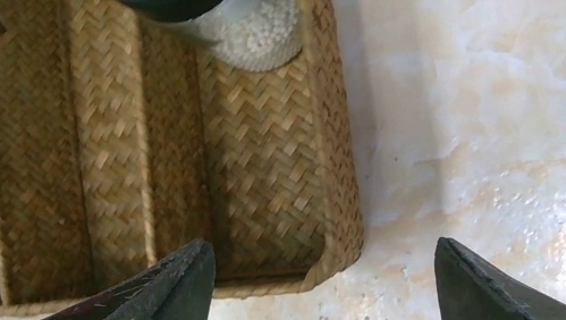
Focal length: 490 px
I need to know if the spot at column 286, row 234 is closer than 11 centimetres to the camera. No
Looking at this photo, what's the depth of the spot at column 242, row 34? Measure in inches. The camera is 8.8 inches from the spot at column 242, row 34.
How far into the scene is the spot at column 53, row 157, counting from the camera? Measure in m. It's about 0.296 metres away.
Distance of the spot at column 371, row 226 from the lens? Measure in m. That's 0.254 metres.
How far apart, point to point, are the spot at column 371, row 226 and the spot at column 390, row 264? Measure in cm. My estimate is 2.2 centimetres.
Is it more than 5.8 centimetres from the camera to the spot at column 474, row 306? Yes
